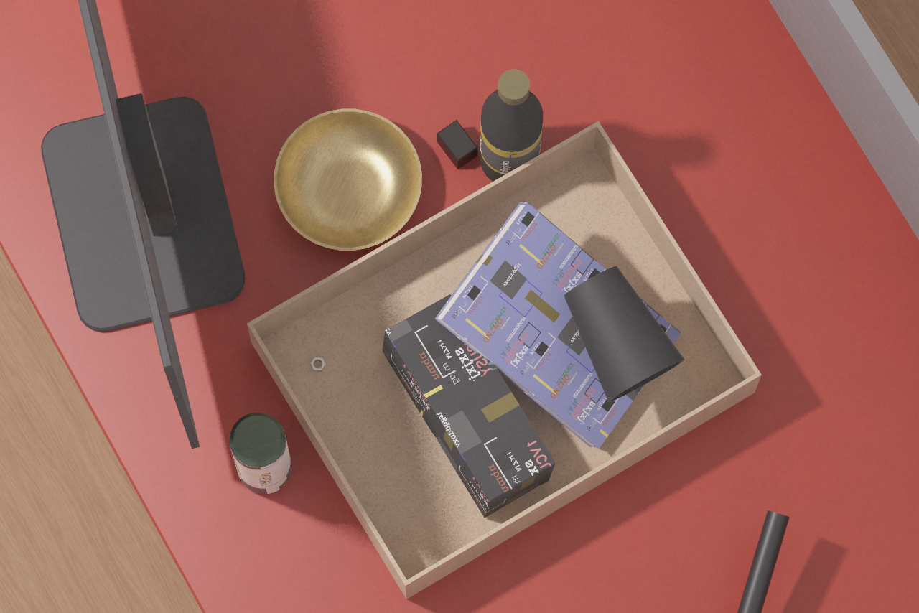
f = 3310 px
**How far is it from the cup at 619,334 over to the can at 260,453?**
36cm

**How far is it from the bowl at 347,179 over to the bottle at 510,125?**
23cm

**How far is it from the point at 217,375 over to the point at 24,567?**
75cm

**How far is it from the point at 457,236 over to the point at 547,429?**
22cm

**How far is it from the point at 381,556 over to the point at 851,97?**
65cm

